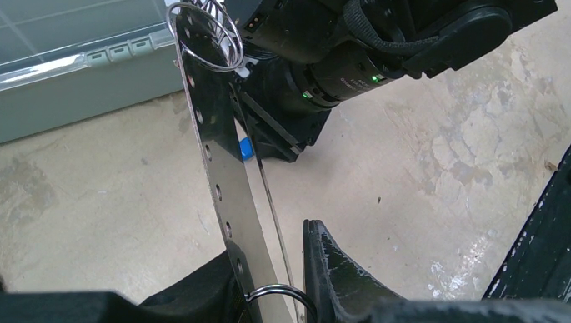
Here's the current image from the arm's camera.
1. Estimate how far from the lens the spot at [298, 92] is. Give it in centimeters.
About 27.7 centimeters.
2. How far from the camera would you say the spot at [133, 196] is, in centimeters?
I'd say 39.7 centimeters.
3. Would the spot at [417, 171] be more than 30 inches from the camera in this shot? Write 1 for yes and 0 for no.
0
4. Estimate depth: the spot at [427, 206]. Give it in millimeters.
Estimated at 386 millimeters.
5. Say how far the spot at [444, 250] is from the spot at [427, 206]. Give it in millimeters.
They're about 51 millimeters apart.
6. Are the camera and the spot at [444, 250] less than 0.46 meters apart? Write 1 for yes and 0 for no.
1
